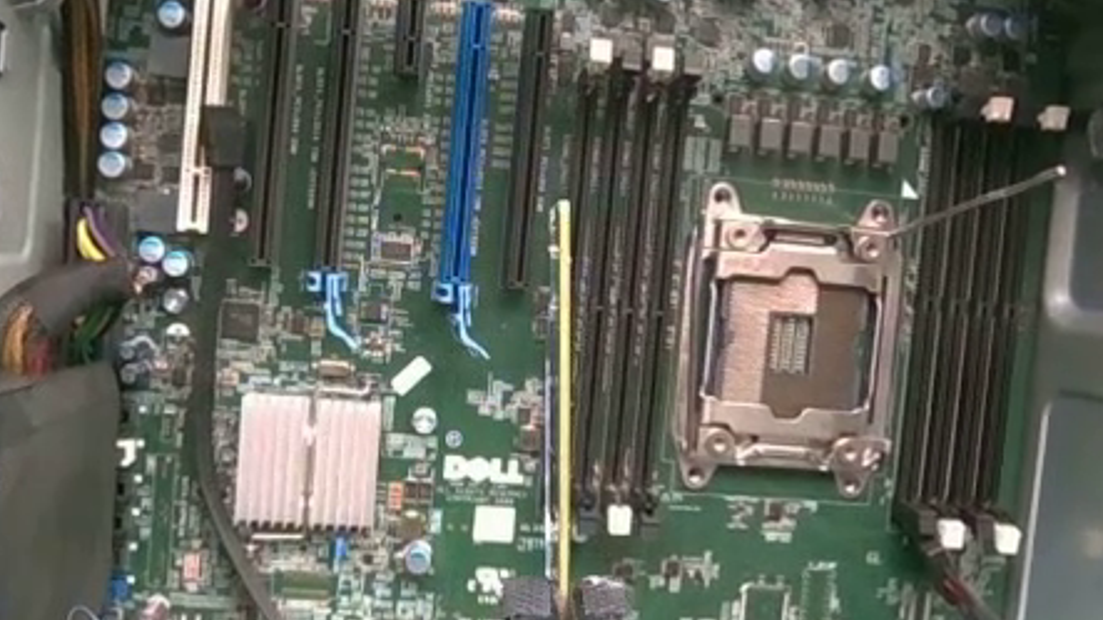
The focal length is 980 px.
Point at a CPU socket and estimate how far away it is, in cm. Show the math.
Pixel: (790, 307)
Edges: (779, 467), (795, 223)
Size in the image = √((795 - 779)² + (467 - 223)²) = 245 px
Actual size ≈ 8.2 cm
Depth = focal length · actual size / size in the image = 980 · 8.2 / 245 = 32.8 cm
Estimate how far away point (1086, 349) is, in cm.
32.3
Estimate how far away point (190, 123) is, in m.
0.295
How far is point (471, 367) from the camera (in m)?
0.323
